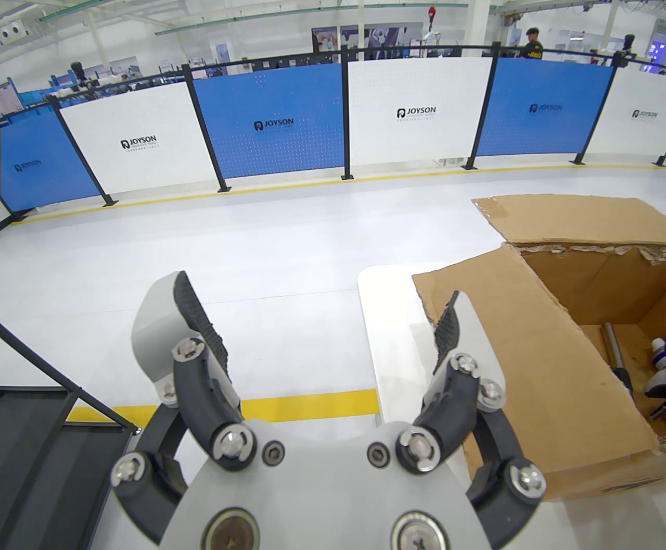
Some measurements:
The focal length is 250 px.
What depth would a depth sensor at the camera report for point 430,177, in metres?
Answer:
Roughly 2.58 metres.
Hey, which is nearer the camera, point 127,60 or point 555,527?
Answer:
Point 555,527.
Measure how far point 127,60 and point 555,527 are from each other. Use metres.
Answer:
Roughly 9.76 metres.
What's the length of the vector from point 354,189 to point 374,111, in metres?
Answer:
Roughly 0.76 metres.
Answer this for the image: point 277,254 closer to the camera than point 354,189?
Answer:
Yes.
Estimate the distance between the camera and point 204,39. Use metres.
Answer:
Roughly 6.26 metres.
What's the range from the camera to point 374,111, in metres?
Answer:
Roughly 2.33 metres.
